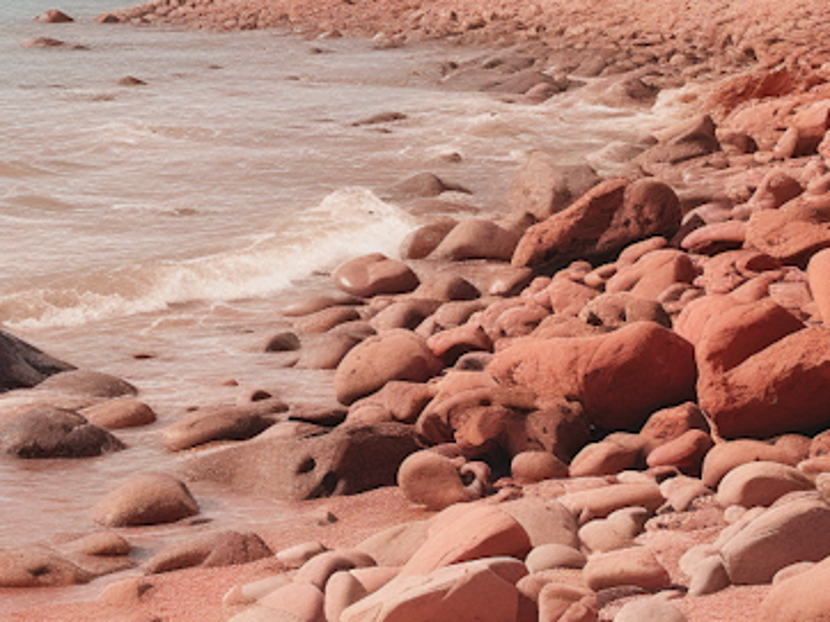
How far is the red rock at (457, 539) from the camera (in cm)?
484.4
